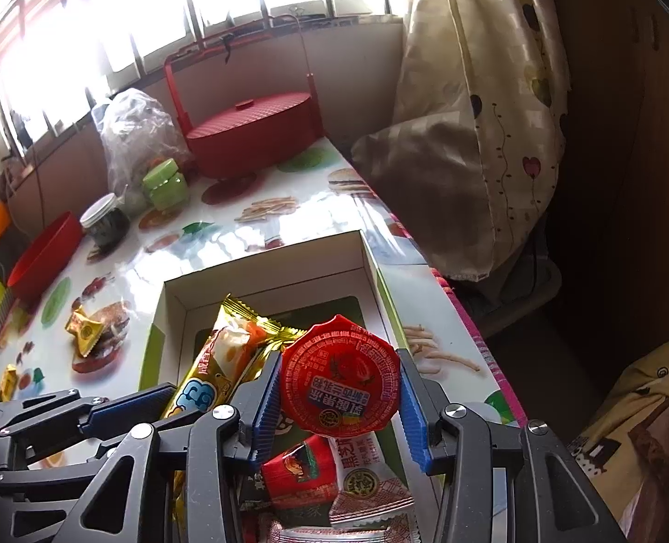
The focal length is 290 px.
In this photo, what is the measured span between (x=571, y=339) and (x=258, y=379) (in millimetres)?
854

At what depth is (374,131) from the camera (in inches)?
23.78

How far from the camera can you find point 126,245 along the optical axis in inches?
12.37

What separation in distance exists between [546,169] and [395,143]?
30.0 cm

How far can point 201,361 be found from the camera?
12.3 centimetres

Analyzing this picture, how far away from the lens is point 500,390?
0.13 m

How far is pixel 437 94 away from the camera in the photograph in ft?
1.65

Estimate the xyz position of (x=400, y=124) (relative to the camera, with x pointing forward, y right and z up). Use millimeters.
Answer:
(519, 134, 303)

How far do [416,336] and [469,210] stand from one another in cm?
38.6

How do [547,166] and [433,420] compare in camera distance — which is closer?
[433,420]

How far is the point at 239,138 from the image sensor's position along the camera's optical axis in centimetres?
34.0

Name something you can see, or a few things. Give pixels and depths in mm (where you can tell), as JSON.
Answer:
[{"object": "red-lidded jelly cup", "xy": [340, 375], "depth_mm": 99}, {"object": "red packet", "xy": [301, 472], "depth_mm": 105}, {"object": "long gold snack bar", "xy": [218, 362], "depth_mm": 122}, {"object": "red bowl", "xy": [44, 255]}, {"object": "yellow candy", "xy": [86, 332]}, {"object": "open white-and-green cardboard box", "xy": [264, 274], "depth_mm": 191}]

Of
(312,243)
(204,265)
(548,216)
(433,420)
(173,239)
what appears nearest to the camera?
(433,420)

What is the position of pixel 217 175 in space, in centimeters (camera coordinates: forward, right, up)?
(38.2, -17.3, 14.3)

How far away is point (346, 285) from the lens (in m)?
0.19

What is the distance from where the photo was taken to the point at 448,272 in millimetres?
505

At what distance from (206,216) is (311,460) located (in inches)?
11.36

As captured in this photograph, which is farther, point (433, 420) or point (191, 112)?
point (191, 112)
